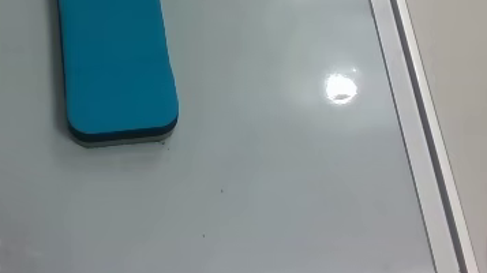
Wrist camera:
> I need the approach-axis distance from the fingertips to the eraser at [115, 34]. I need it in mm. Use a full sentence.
The remaining forward travel before the fingers are even with the eraser at [115, 34] is 295 millimetres.
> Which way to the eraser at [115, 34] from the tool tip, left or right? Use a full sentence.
To grasp the eraser at [115, 34], the jaws have to slide left.
